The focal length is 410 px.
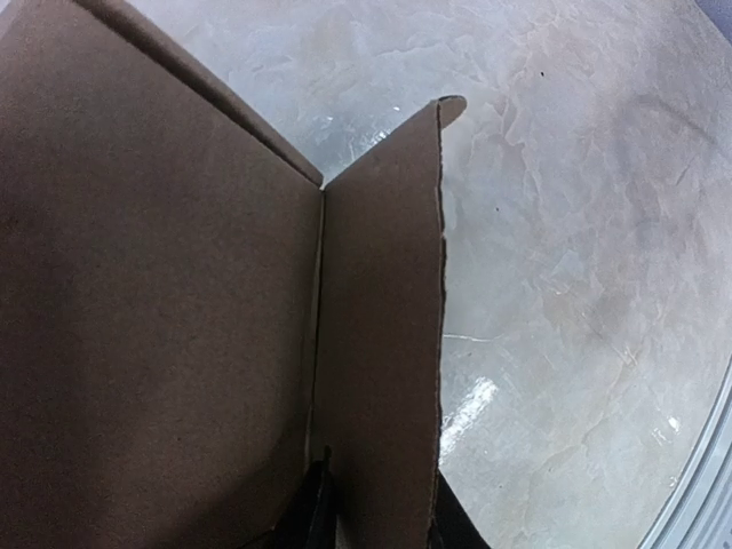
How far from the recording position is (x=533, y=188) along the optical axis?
17.5 centimetres

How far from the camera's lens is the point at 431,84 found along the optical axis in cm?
17.6

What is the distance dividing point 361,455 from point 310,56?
0.167m

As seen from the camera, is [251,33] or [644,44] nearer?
[251,33]

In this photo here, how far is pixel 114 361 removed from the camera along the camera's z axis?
6.0 centimetres

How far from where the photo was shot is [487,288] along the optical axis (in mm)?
163

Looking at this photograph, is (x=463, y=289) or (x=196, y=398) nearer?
(x=196, y=398)

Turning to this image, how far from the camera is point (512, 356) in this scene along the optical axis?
0.160m

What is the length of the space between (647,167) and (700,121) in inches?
4.09

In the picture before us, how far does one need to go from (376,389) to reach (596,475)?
14.9 centimetres

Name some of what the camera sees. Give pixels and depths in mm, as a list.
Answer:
- cardboard panel [160,286]: 71 mm

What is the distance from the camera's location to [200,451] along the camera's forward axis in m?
0.077

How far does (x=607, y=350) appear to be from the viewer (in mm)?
168

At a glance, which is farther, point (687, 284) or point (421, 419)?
point (687, 284)

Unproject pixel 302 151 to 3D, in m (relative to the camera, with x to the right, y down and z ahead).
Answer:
(-0.027, -0.051, 0.160)

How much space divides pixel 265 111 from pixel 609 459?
228 millimetres

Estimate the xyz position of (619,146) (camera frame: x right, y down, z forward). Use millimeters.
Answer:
(144, -73, 192)

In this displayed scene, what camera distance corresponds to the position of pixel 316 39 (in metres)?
0.171
